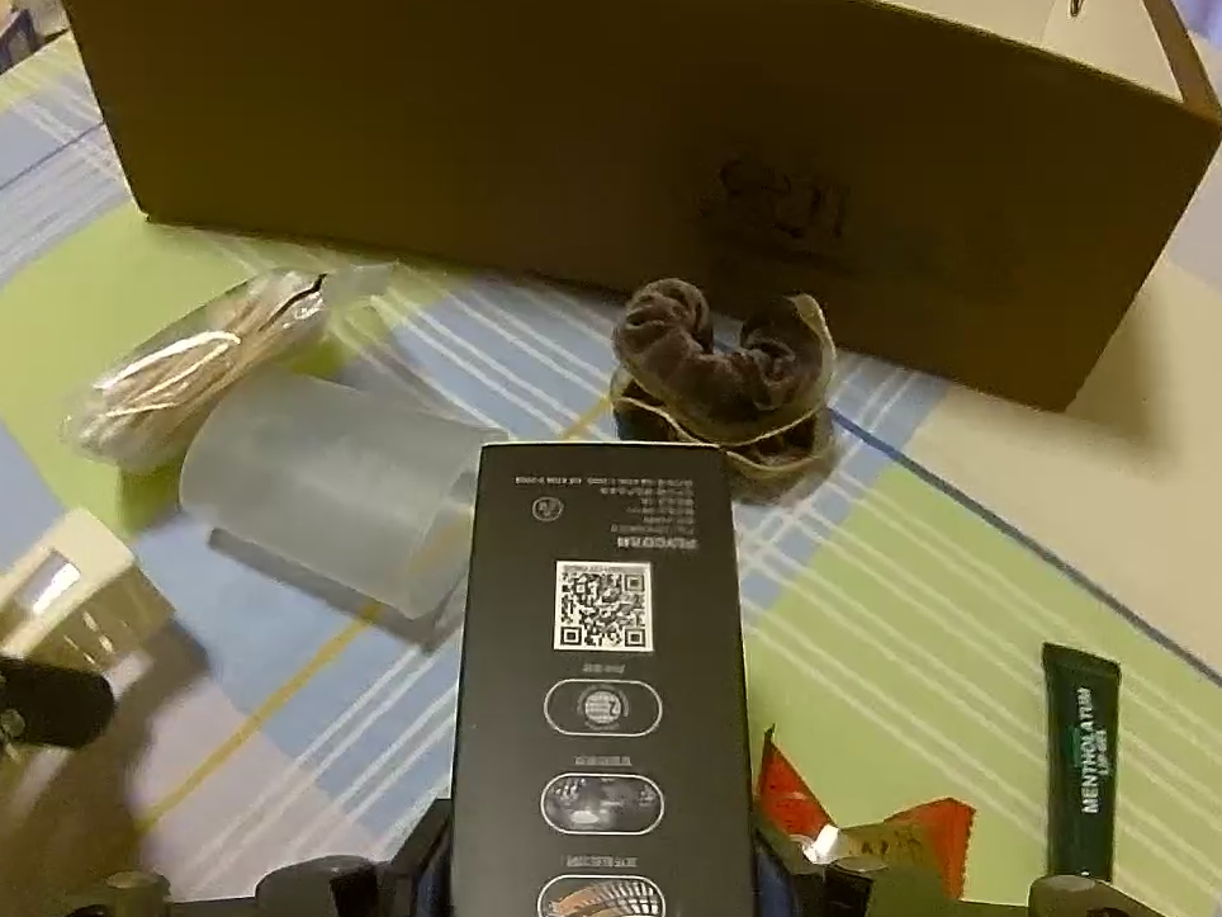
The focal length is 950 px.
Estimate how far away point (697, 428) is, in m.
0.241
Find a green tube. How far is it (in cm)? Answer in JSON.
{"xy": [1083, 754], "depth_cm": 21.1}
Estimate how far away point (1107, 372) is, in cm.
28.4
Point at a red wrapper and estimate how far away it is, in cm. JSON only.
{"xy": [932, 835], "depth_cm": 19.6}
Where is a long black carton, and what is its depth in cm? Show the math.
Location: (607, 734)
Endpoints: (456, 765), (747, 765)
Apparent size = 747 - 456 = 291 px
True size ≈ 3.8 cm
Depth = focal length · true size / apparent size = 950 · 3.8 / 291 = 12.4 cm
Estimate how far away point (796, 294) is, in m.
0.267
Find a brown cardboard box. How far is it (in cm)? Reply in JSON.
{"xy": [601, 88], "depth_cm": 22.2}
